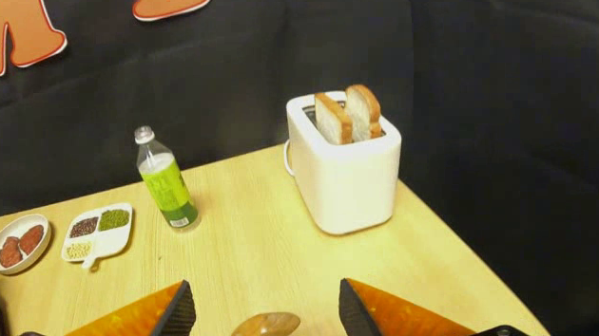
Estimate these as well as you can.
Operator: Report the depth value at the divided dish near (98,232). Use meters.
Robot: 0.487 m
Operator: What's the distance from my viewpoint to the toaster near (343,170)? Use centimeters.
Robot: 37.2 cm
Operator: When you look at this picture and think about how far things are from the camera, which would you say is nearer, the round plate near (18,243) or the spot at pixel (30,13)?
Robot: The spot at pixel (30,13)
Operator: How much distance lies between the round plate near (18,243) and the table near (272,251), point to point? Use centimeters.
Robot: 59.6 cm
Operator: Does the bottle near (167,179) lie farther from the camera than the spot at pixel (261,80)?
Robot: No
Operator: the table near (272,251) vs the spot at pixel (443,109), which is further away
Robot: The spot at pixel (443,109)
